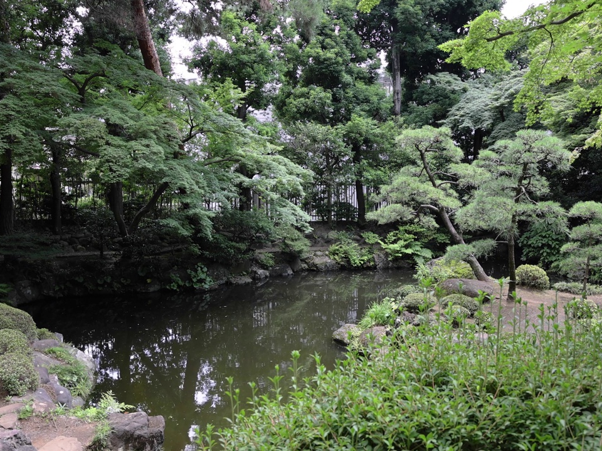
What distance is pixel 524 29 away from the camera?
294 centimetres

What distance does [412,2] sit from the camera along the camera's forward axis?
14.0m

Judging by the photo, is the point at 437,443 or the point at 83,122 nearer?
the point at 437,443

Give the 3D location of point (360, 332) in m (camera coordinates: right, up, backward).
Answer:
(0.87, -1.58, -5.99)

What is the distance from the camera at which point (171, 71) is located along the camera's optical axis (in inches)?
379

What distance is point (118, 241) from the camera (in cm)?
1004

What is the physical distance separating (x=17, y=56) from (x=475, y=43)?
694 centimetres

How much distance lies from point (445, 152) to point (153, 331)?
19.8 feet

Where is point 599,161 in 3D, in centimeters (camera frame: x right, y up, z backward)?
(757, 163, -1005)

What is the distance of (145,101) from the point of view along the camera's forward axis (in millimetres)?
8476

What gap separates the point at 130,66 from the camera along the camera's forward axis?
7.40m

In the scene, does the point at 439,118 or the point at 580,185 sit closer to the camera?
the point at 580,185

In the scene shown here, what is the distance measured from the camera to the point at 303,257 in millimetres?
12245

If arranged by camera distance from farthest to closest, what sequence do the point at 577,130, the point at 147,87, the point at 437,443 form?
the point at 577,130, the point at 147,87, the point at 437,443

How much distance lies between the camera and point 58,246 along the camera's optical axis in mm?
8768

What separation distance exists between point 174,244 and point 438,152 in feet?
23.5

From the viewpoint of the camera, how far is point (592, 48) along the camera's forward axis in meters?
3.24

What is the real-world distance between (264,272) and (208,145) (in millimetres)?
3850

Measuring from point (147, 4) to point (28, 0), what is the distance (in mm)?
2263

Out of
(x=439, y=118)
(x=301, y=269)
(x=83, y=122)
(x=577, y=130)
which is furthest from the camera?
(x=439, y=118)

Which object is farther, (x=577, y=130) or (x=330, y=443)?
(x=577, y=130)

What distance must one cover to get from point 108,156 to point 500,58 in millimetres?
5372

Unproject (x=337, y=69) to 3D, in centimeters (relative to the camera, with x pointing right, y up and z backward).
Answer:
(116, 497, -1310)
